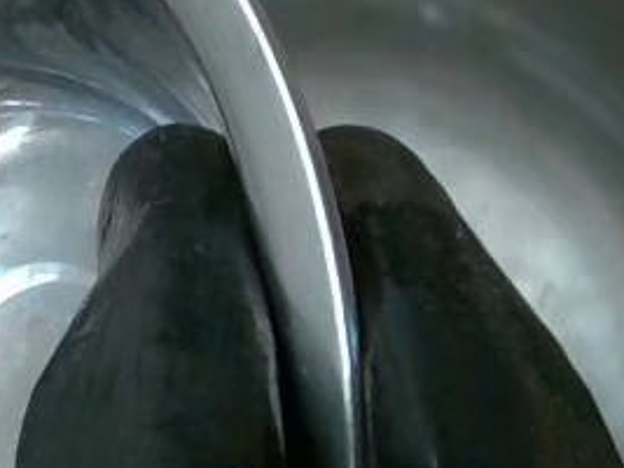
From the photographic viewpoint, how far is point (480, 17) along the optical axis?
0.139m

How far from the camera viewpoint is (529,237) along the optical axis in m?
0.127

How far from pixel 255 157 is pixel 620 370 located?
0.214 feet

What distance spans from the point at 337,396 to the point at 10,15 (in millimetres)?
81

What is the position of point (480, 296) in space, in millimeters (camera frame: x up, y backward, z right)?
(-4, -66, 11)

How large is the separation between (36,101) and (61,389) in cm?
8.3

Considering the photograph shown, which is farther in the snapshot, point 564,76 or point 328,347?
point 564,76

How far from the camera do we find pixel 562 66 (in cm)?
13.1

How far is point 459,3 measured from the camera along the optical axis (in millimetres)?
142

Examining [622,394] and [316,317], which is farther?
[622,394]

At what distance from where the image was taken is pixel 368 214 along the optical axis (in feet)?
0.235

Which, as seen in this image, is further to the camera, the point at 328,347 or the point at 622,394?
the point at 622,394

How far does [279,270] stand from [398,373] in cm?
1.2

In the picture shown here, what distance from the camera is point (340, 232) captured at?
0.224 ft

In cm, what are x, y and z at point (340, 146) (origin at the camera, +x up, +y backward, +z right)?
(0.7, -8.0, 0.2)

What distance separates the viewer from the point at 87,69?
0.409ft

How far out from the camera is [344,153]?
7.9cm

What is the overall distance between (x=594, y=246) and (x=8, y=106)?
84mm

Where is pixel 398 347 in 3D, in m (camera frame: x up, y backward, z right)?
(-0.007, -0.063, 0.005)

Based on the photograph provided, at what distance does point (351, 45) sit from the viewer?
150mm
